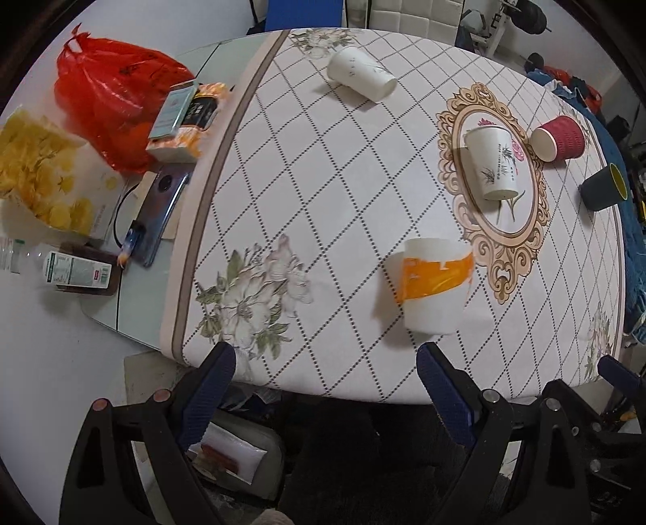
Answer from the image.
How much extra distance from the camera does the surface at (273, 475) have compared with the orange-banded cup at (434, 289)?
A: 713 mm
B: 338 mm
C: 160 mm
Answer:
B
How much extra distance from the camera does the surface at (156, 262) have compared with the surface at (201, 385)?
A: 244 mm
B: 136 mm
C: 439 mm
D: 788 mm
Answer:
A
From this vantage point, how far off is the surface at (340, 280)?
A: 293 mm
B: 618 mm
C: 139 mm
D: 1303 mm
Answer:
A
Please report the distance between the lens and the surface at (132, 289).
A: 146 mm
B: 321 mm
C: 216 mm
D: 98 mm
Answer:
B
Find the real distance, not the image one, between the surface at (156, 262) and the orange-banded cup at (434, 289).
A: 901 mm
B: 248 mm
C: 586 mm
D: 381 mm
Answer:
D
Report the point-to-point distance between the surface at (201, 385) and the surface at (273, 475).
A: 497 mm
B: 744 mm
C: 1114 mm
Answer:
B
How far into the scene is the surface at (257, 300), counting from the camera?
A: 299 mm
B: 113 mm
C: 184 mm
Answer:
A
